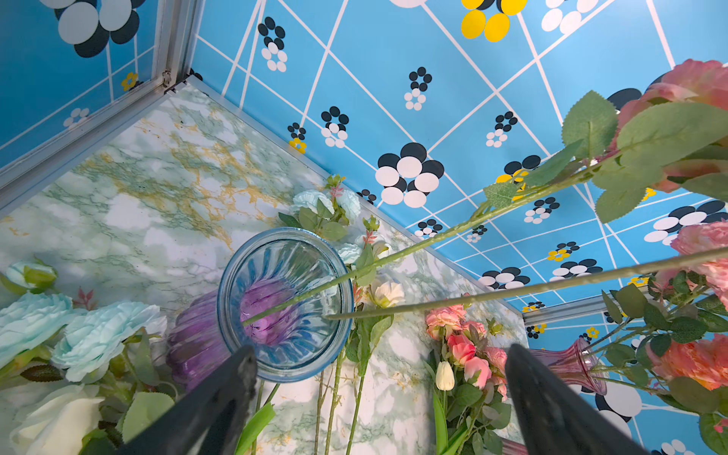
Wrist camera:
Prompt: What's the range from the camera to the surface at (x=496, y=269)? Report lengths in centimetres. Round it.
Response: 79

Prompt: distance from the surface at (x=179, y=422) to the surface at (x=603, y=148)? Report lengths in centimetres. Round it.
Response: 24

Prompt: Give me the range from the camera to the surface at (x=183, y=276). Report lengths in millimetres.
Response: 327

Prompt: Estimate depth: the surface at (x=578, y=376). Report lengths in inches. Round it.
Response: 20

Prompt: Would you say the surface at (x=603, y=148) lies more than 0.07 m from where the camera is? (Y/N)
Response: Y

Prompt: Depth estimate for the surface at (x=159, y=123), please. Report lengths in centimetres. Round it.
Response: 39

